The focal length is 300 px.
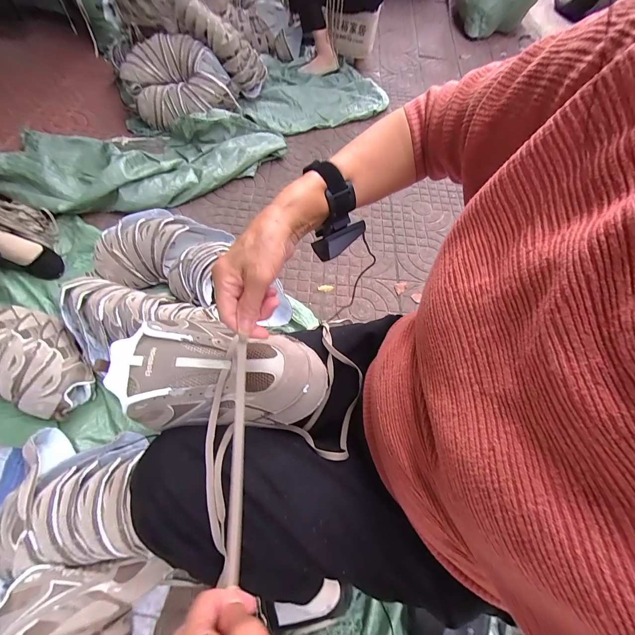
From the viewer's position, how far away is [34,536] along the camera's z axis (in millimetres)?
456

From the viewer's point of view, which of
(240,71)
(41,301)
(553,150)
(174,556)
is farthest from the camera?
(240,71)

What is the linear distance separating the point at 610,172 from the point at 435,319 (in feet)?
0.425

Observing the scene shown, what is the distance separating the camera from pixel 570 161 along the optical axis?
17.9 cm

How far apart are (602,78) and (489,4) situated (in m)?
2.344

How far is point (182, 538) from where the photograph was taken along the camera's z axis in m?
0.304

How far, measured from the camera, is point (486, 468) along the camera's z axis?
6.96 inches

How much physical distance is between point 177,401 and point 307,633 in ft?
1.650

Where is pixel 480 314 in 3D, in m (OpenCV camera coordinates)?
(0.115, -0.002, 0.209)

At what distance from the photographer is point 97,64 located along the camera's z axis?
3.908 feet

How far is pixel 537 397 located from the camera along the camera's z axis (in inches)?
6.43

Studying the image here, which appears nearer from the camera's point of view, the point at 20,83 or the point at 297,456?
the point at 297,456

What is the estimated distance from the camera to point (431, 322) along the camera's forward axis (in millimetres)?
245

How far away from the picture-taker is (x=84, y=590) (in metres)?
0.460

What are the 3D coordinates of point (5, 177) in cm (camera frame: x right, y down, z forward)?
(-90.0, -40.5, 85.5)

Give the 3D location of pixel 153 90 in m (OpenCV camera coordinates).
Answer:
(-0.574, -0.796, 1.039)

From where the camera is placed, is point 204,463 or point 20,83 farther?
point 20,83

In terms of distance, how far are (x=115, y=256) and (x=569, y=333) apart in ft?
2.915

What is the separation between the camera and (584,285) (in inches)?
5.80

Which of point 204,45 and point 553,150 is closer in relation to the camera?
point 553,150

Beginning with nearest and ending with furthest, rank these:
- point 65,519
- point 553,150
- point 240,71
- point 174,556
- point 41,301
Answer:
point 553,150, point 174,556, point 65,519, point 41,301, point 240,71

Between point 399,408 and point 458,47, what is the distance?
2379 mm

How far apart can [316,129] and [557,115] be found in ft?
4.557
